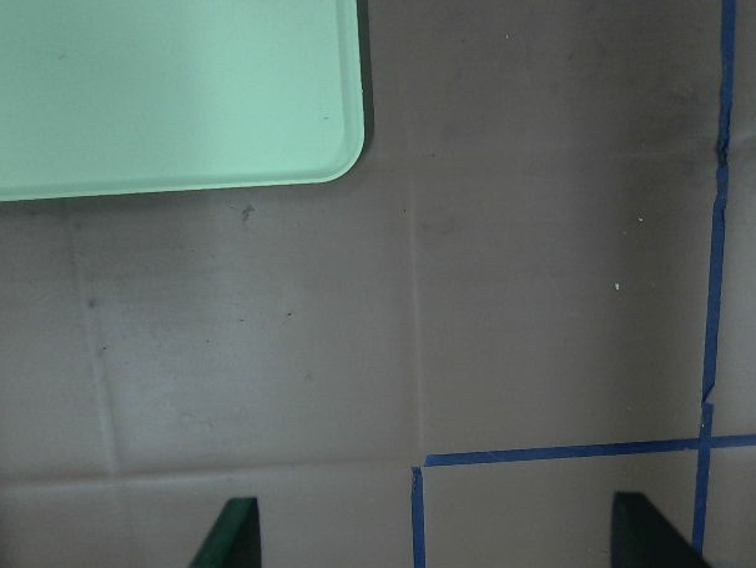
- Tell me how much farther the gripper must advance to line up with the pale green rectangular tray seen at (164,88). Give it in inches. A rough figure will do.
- Still 10 in.
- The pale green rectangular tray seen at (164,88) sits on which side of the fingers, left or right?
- Easy: left.
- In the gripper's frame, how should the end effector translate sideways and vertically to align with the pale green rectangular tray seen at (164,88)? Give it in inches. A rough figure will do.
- Shift 7 in left and 7 in up.
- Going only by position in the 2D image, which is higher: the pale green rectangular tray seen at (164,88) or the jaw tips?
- In the 2D image, the pale green rectangular tray seen at (164,88) appears higher than the jaw tips.
